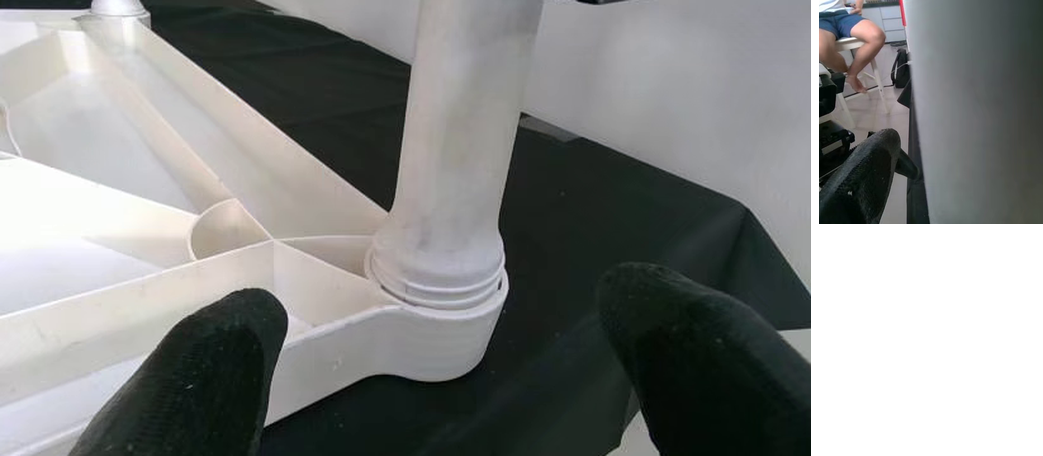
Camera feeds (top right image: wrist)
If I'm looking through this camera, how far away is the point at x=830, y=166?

19.3 centimetres or so.

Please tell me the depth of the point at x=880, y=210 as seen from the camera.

Close to 7.3 centimetres.

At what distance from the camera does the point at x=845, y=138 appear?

It's about 19.6 centimetres away.

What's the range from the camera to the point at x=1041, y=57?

I'd say 8.8 centimetres.

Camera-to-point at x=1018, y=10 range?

Estimated at 8.9 centimetres.

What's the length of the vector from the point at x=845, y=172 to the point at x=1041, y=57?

9.9 centimetres

